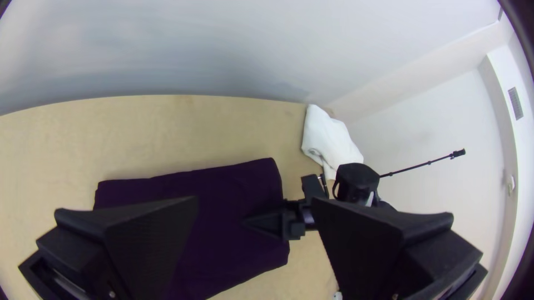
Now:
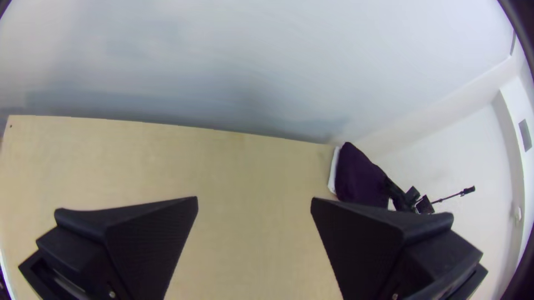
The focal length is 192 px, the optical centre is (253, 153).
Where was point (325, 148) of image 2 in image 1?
[296, 106]
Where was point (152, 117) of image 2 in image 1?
[102, 96]
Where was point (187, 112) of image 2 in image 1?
[136, 84]
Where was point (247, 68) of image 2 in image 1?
[190, 23]
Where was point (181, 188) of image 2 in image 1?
[121, 165]
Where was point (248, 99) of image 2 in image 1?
[199, 60]
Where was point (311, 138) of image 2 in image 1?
[281, 99]
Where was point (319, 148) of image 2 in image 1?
[287, 106]
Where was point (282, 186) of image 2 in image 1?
[243, 151]
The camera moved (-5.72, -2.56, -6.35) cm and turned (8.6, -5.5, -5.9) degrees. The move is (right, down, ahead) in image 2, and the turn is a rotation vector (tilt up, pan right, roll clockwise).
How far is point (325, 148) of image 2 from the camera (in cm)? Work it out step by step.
In image 1: (296, 106)
Lens distortion: small
Corrected for the turn = (296, 106) rotated by (-8.6, 5.5, 5.9) degrees = (318, 140)
Parallax in y = 140 - 148 = -8 px, too small to triangulate
Depth by eye ≈ 65.1 cm
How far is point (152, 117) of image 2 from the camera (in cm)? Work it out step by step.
In image 1: (102, 96)
Lens distortion: too large to triangulate
Depth by eye ≈ 52.3 cm
